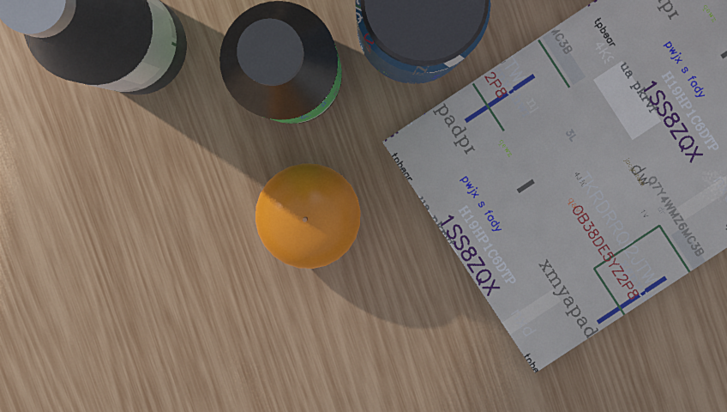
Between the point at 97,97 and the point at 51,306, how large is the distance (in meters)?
0.131

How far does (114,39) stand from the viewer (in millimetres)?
561

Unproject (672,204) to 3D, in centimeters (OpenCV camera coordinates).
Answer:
(18.6, -0.1, 71.4)

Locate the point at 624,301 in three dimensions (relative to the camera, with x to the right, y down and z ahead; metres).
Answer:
(0.158, 0.058, 0.717)

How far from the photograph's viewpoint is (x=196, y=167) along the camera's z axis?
72.3cm

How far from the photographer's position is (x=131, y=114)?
0.722 meters

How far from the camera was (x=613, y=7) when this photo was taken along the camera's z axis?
2.324 ft

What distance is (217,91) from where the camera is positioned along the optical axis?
2.366ft

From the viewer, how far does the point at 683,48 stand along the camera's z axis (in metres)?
0.709

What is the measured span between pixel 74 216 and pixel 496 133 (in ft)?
0.858

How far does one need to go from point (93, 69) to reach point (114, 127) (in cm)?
15.4

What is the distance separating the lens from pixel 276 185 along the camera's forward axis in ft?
2.224

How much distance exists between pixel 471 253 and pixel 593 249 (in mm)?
73

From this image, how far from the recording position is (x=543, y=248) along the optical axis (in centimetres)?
71.6

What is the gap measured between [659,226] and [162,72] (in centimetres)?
30.8

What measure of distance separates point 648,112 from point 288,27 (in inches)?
10.48

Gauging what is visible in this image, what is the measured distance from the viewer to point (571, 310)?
28.24 inches

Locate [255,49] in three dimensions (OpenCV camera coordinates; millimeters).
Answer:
(-49, -72, 544)
